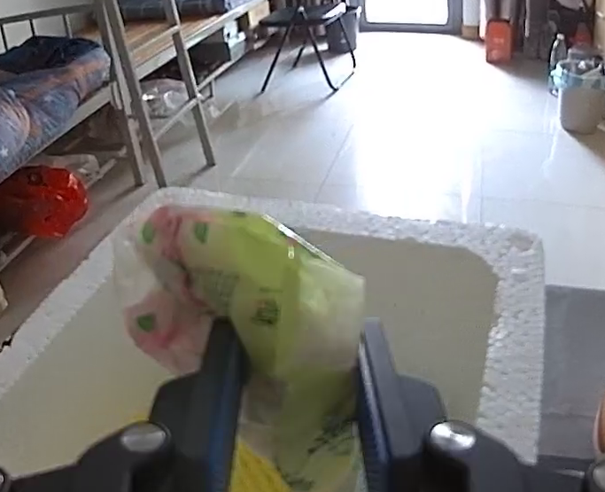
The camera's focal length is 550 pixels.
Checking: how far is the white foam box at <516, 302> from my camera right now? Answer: 170 mm
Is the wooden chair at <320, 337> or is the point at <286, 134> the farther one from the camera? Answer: not in view
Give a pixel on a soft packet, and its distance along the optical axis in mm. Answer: <268, 302>, 109 mm
